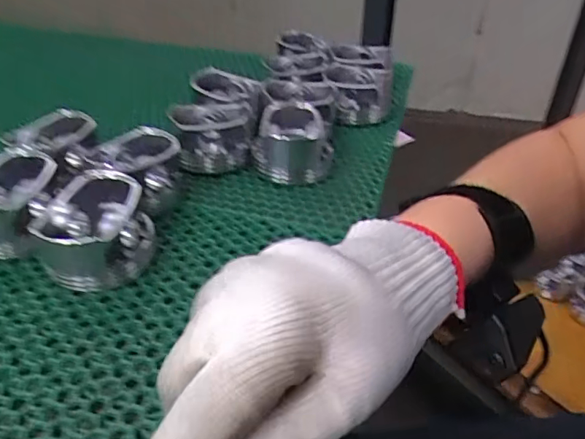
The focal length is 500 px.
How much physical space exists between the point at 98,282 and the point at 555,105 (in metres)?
1.272

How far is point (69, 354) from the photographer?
1.001 feet

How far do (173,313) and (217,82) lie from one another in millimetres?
302

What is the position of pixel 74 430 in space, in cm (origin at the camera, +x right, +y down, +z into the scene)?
(-11.5, 11.2, 26.6)

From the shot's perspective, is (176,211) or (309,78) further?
(309,78)

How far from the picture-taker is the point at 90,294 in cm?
34.2

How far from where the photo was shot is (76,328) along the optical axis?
0.320 m

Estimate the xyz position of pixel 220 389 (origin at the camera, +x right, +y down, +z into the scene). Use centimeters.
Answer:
(-2.1, 5.1, 15.0)

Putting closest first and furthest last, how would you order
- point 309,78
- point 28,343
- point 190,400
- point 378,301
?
1. point 190,400
2. point 378,301
3. point 28,343
4. point 309,78

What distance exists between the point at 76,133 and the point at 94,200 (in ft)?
0.295

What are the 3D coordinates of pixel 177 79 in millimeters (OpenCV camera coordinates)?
(-187, -228, 822)

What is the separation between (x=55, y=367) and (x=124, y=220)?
10.3 centimetres

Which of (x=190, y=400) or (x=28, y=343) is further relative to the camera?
(x=28, y=343)

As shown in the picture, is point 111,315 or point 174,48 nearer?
point 111,315

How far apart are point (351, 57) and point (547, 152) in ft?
1.139

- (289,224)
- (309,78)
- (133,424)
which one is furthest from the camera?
(309,78)

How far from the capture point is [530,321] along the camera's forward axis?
28.8 cm

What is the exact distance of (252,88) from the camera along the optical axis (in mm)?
537

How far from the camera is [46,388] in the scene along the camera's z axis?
0.286m

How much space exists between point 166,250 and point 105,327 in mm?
80

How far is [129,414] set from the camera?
274mm

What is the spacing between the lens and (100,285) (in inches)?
13.63

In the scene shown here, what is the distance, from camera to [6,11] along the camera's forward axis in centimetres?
80.8
